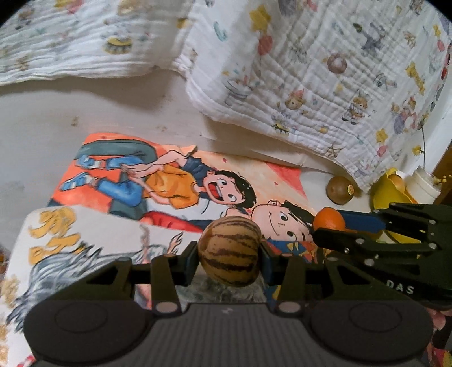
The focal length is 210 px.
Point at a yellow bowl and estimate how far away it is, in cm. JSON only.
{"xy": [386, 192], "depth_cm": 35.5}
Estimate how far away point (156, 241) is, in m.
0.196
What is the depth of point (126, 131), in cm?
28.5
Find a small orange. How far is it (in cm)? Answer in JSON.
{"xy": [328, 218], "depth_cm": 18.1}
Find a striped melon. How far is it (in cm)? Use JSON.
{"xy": [228, 245], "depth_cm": 13.3}
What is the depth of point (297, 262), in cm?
9.6
